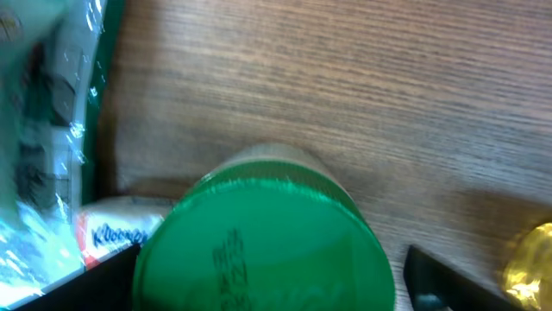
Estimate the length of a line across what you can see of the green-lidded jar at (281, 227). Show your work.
True size ~ 4.9 cm
Edge pixels: (159, 227), (368, 227)
Size in pixels = 368 - 159 = 209 px
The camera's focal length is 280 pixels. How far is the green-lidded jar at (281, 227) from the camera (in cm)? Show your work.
Distance = focal length * true size / size in pixels = 280 * 4.9 / 209 = 6.6 cm
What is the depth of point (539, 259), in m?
0.139
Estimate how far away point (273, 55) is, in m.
0.141
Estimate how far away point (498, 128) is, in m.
0.141
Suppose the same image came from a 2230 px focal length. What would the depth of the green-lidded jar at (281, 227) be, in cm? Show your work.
Distance = focal length * true size / size in pixels = 2230 * 4.9 / 209 = 52.3 cm
